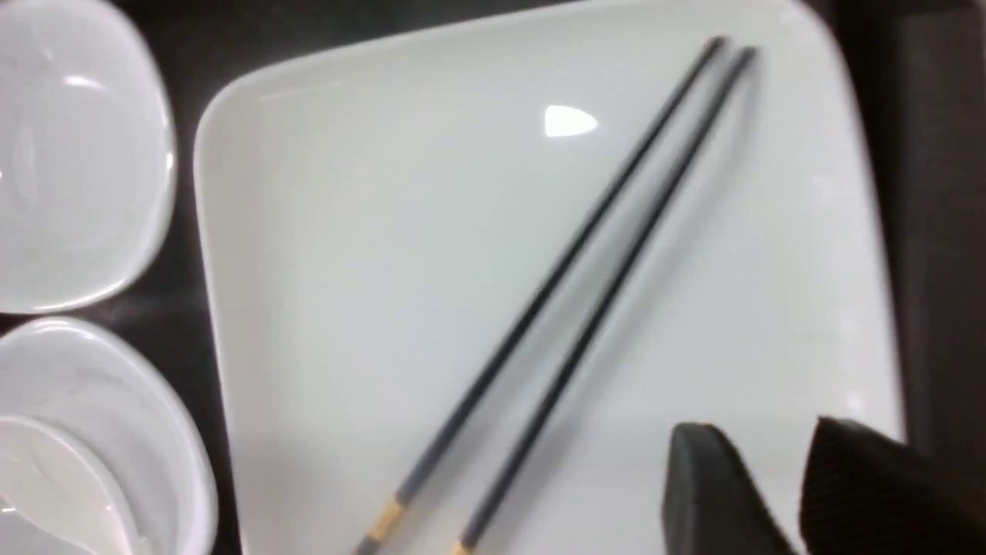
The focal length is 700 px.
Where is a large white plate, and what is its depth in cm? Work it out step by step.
Location: (370, 269)
Edge pixels: (213, 331), (883, 255)
Size in pixels = √((883 − 213)² + (331 − 255)²) = 674 px
Physical size ≈ 24.8 cm
Depth = focal length × physical size ÷ size in pixels = 700 × 24.8 ÷ 674 = 25.8 cm
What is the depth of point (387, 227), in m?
0.272
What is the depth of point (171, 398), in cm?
27.3
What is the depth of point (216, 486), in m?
0.287
